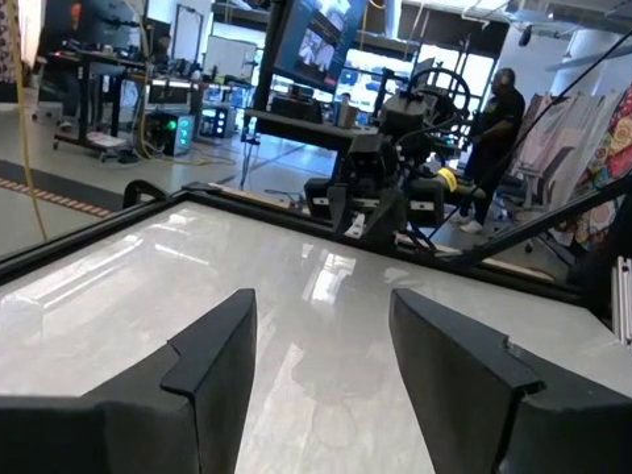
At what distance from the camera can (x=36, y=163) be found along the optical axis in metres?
3.444

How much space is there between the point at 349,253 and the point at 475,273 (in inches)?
8.78

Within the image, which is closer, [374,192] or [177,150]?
[374,192]

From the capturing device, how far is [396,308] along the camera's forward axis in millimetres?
105

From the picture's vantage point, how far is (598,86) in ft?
17.073

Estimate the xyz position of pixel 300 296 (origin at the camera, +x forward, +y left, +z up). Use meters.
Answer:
(0.528, 0.020, -0.074)

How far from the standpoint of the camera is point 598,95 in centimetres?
493.6

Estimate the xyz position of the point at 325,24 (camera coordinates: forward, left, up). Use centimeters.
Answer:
(152.5, -3.2, 75.6)

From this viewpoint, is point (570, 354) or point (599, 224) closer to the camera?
point (570, 354)

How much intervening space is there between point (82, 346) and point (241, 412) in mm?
315

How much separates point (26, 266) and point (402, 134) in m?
0.477

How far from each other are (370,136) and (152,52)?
4.430m

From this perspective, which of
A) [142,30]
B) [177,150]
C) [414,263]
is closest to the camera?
[414,263]

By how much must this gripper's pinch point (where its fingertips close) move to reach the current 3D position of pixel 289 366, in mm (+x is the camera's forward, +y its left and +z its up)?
(279, 27, -99)

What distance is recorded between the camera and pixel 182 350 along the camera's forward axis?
0.070 metres

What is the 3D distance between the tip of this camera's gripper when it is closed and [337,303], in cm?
42.9

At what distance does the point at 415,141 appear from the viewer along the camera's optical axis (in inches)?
22.74

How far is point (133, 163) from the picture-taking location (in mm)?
4098

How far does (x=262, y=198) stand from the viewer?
0.881 m

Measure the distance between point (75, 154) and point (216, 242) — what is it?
161.07 inches

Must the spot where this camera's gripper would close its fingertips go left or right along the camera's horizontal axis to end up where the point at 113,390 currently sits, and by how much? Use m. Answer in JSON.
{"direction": "left", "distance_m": 0.030}

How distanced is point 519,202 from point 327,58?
392.8 cm

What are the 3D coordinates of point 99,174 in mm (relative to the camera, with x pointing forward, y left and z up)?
(3583, 1889, 545)

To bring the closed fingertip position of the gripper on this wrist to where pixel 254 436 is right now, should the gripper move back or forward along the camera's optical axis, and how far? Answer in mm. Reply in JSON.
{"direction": "forward", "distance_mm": 192}

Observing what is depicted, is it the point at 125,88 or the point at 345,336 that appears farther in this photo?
the point at 125,88

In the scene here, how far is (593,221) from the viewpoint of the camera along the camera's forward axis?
814mm

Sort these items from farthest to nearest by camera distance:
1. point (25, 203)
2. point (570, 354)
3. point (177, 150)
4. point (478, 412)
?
point (177, 150), point (25, 203), point (570, 354), point (478, 412)
